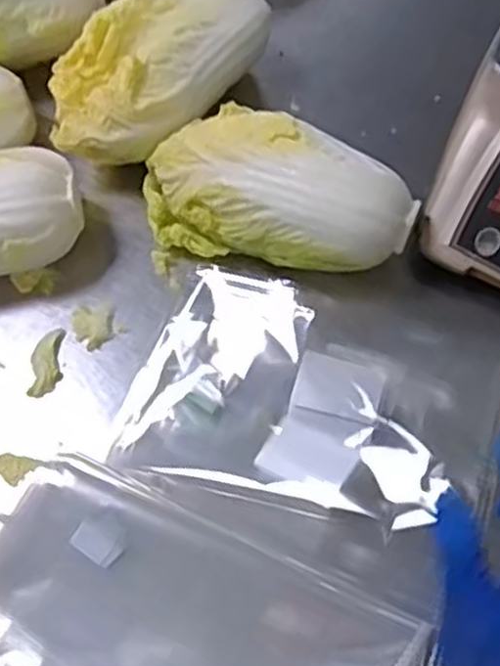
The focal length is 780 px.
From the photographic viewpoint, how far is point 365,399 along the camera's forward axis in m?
0.539

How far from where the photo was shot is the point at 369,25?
727mm

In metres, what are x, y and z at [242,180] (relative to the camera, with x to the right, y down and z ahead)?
(-0.005, -0.105, 0.560)

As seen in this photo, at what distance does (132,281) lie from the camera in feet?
2.008

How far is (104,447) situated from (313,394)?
15.5 cm

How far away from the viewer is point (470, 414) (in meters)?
0.536

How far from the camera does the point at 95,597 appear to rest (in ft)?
1.618

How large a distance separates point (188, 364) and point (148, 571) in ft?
0.499

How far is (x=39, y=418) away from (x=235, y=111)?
0.875ft

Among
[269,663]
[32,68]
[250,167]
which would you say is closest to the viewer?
[269,663]

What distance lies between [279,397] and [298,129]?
0.190 metres

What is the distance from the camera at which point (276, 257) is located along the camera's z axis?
1.920ft

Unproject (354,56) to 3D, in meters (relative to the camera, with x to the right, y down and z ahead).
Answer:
(0.092, -0.239, 0.711)

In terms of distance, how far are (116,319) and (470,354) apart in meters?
0.265

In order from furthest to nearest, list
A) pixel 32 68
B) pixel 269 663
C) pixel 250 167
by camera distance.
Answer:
1. pixel 32 68
2. pixel 250 167
3. pixel 269 663

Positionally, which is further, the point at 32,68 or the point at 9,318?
the point at 32,68

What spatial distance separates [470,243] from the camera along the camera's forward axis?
1.884ft

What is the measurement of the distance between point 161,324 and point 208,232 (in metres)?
0.077

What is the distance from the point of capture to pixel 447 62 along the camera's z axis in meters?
0.696

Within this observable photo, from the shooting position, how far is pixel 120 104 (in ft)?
1.950

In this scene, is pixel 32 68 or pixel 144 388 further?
pixel 32 68

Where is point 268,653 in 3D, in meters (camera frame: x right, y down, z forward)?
(0.012, 0.206, 0.477)

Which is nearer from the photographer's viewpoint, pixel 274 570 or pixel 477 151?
pixel 274 570
